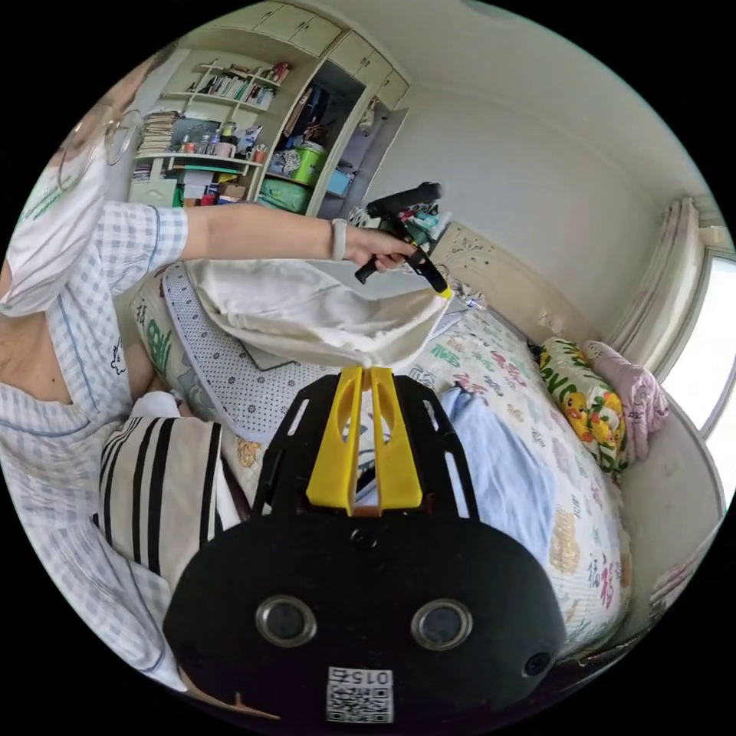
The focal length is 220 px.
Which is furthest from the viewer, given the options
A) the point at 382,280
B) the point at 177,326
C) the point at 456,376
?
the point at 382,280

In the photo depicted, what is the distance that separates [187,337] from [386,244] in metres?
0.33

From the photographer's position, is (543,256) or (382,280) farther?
(543,256)

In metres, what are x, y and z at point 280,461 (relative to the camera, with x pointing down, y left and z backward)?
(0.032, 0.032, -0.071)

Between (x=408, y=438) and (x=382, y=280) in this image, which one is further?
(x=382, y=280)

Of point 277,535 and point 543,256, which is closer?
point 277,535

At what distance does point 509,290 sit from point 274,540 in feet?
7.96

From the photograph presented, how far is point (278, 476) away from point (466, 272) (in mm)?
2371

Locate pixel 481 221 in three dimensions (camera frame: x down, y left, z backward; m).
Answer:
(-1.557, -1.150, -1.707)

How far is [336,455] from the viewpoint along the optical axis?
2.82 inches

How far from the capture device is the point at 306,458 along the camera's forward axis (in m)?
0.07

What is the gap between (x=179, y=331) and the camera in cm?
24.1

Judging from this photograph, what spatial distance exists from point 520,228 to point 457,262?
2.557 ft

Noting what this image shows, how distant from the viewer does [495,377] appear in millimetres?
651

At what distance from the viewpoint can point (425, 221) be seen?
5.844 ft

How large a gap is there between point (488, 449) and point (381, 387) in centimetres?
31.3

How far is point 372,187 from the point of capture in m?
2.09

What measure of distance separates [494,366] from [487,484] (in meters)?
0.57

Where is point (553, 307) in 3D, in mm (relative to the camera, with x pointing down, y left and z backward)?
(-664, -1829, -1626)

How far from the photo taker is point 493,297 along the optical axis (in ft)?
6.21

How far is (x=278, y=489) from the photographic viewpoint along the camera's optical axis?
0.06 meters

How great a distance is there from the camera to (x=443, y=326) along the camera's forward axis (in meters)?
0.77

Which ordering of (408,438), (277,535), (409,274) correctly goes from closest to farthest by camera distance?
(277,535) < (408,438) < (409,274)
